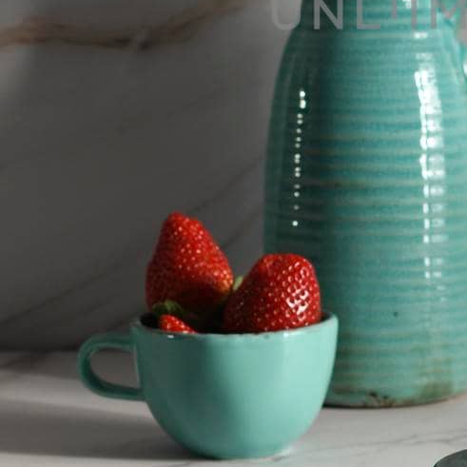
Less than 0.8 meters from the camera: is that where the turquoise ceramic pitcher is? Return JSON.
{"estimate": false}
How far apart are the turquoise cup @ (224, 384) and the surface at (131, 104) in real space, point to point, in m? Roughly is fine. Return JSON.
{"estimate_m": 0.3}
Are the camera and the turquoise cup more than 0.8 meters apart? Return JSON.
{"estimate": true}
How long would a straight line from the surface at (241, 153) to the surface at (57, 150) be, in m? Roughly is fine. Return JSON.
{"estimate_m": 0.1}
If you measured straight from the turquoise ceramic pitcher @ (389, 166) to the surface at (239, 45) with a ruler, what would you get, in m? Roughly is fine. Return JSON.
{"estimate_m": 0.2}
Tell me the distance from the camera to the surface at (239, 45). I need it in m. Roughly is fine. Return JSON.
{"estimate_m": 1.4}
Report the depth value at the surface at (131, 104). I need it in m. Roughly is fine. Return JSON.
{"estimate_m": 1.4}
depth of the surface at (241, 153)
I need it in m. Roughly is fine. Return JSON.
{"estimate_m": 1.4}
